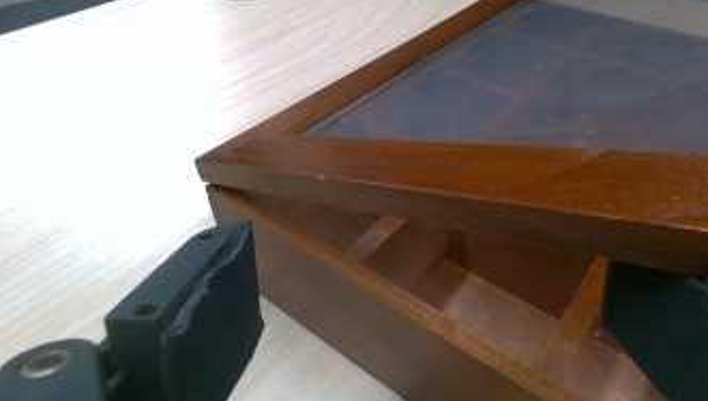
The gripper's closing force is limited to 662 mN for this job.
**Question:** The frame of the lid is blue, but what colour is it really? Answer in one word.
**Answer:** Brown

**Question:** Which is the more distant of the inner dividers located at x=576, y=314 and the surface at x=370, y=95?
**Answer:** the surface at x=370, y=95

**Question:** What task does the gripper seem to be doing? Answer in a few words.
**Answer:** Opening or closing a box lid

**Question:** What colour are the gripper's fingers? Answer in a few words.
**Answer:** Black

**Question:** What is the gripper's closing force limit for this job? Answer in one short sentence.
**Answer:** The closing force limit is 662 mN.

